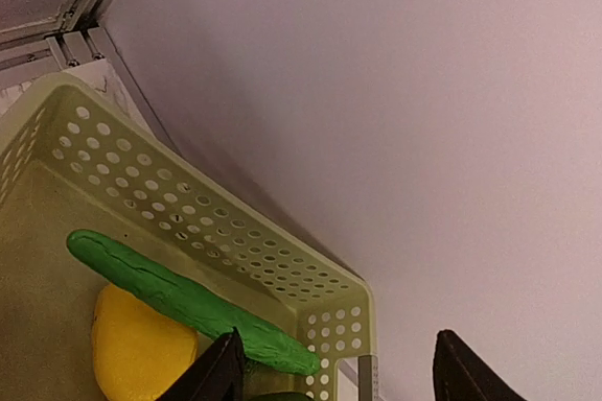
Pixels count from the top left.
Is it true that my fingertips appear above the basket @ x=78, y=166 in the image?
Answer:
nope
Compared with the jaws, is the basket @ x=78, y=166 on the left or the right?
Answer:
left
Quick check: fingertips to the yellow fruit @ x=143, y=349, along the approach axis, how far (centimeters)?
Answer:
roughly 3.3 centimeters
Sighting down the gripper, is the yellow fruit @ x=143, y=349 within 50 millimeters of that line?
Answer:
nope
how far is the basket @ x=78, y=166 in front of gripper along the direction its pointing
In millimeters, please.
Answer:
roughly 103 millimeters
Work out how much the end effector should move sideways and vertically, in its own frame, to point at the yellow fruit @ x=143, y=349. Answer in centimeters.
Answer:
left by 10.0 centimeters / down by 6.0 centimeters
